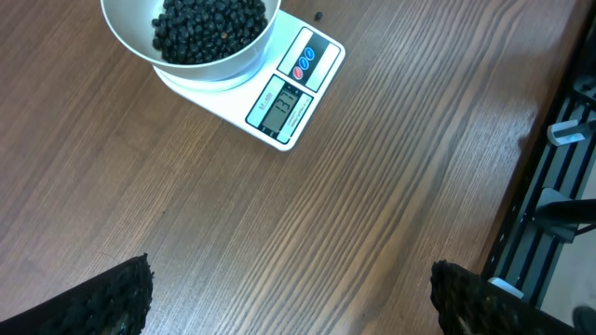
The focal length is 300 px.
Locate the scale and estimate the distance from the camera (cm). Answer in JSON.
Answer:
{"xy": [297, 88], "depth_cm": 35.1}

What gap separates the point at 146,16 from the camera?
0.325 metres

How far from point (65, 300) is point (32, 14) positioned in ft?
1.538

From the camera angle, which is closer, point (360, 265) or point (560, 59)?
point (360, 265)

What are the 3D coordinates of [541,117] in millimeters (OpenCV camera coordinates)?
(308, -65, 380)

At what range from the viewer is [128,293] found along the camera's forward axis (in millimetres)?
83

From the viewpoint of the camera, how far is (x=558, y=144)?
348mm

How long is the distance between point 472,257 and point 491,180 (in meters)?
0.095

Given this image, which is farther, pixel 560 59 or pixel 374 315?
pixel 560 59

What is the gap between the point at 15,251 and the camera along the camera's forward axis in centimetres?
32.2

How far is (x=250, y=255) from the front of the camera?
1.094ft

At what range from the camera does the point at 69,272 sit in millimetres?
321

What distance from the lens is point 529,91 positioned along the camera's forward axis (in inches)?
15.18

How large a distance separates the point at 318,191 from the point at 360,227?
0.064m

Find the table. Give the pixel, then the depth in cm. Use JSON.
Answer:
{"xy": [373, 214], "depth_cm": 34.8}

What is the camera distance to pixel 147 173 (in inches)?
13.52

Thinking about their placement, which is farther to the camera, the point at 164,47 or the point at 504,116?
the point at 504,116

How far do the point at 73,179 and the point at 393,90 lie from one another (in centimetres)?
39.1

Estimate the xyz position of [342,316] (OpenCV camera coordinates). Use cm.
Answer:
(4.7, 16.1, 32.7)
